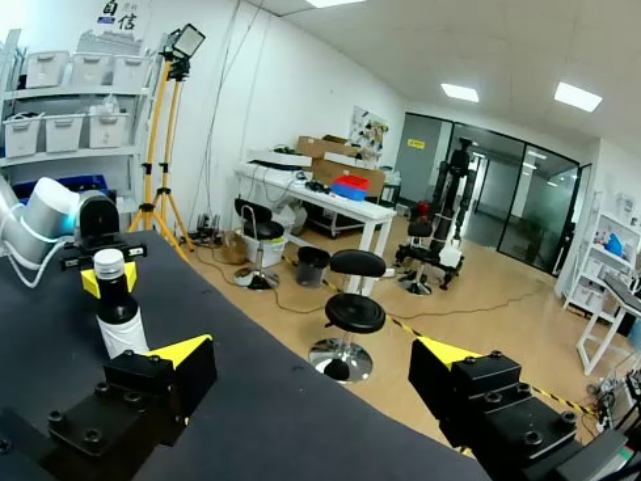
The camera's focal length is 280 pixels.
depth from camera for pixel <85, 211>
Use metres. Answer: 0.281
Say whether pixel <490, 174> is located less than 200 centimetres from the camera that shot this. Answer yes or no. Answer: No
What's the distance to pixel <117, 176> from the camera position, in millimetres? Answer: 1707
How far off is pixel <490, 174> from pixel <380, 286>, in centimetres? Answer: 342.4
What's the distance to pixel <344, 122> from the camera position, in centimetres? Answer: 362.0
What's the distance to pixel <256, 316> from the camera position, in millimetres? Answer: 1740
